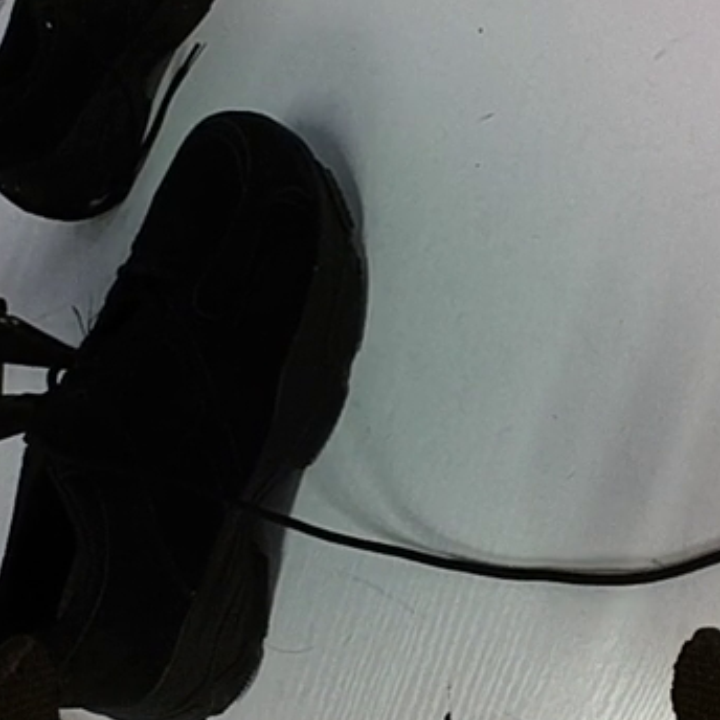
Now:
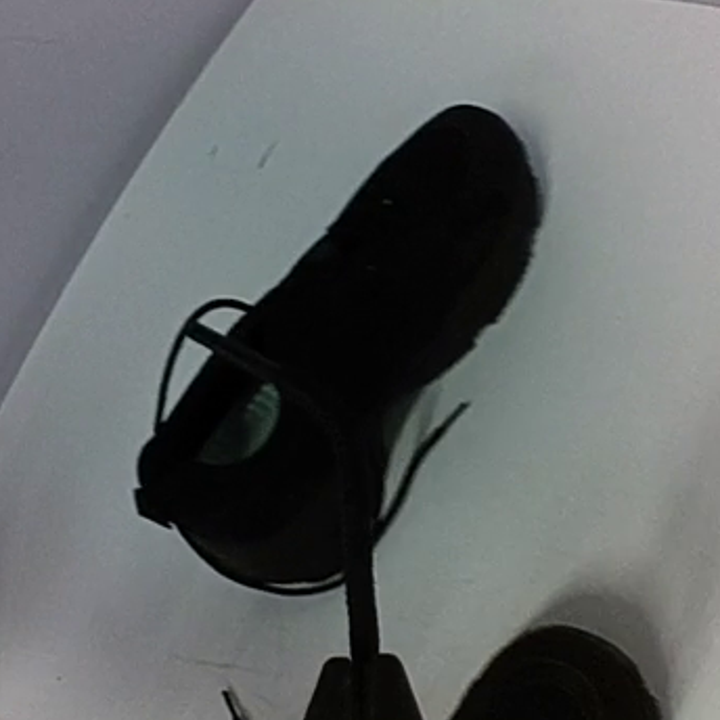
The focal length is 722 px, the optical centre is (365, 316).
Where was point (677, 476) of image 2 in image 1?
[349, 27]
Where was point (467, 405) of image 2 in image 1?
[204, 44]
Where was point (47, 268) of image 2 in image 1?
out of view
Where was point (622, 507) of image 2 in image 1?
[310, 63]
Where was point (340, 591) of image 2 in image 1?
[117, 212]
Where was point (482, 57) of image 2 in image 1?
out of view
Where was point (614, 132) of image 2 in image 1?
out of view
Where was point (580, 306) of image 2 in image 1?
out of view
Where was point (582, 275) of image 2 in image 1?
out of view
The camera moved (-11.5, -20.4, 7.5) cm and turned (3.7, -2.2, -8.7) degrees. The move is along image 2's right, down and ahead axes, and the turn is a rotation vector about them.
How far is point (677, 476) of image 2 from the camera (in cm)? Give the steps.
In image 1: (349, 27)
Lens distortion: too large to triangulate
Depth by eye ≈ 30.4 cm
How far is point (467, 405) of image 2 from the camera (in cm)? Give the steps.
In image 1: (204, 44)
Lens distortion: too large to triangulate
Depth by eye ≈ 37.2 cm
